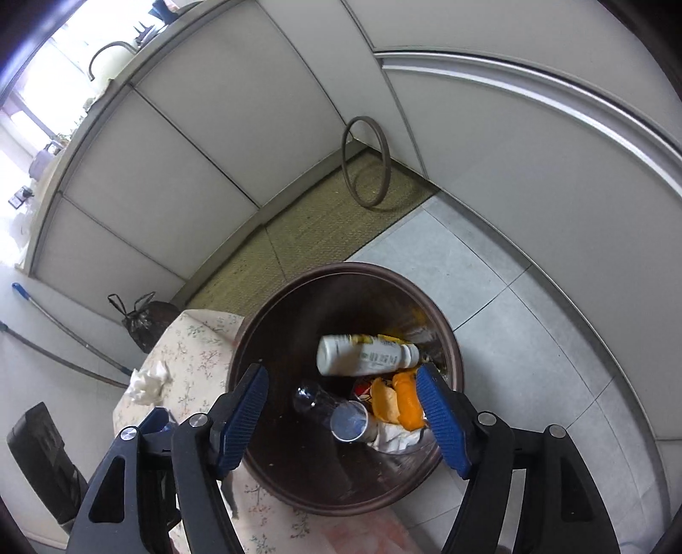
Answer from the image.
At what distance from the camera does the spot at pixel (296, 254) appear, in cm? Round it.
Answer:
76 cm
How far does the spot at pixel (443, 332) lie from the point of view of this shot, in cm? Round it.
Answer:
20 cm
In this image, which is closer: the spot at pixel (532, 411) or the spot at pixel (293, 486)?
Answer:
the spot at pixel (293, 486)
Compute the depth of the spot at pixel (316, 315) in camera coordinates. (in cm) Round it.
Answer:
34 cm
